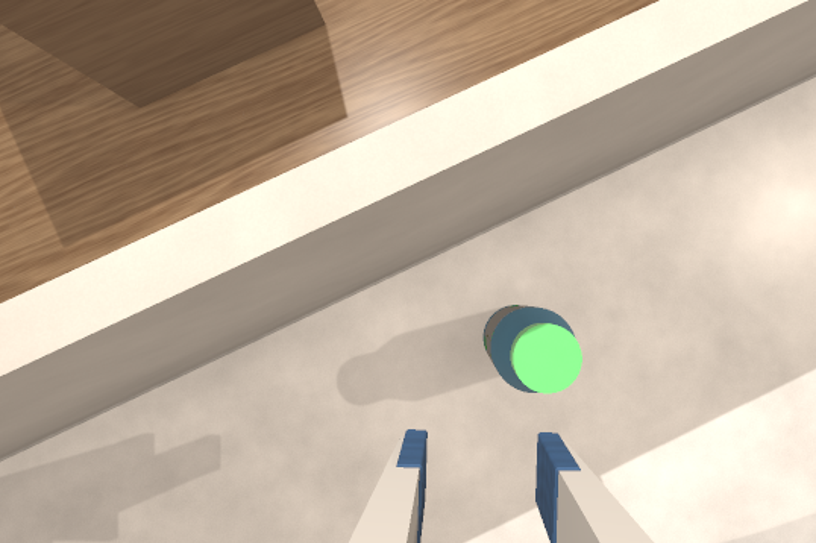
In the wrist camera view, aligning the jaws with the bottle takes a move of 1.1 in to the right and 0.8 in up.
The planar move that aligns the end effector with the point at (369,182) is 1.3 in to the left and 3.2 in up.
Measured along the approach axis, the fingertips are short of the bottle by 3.4 in.
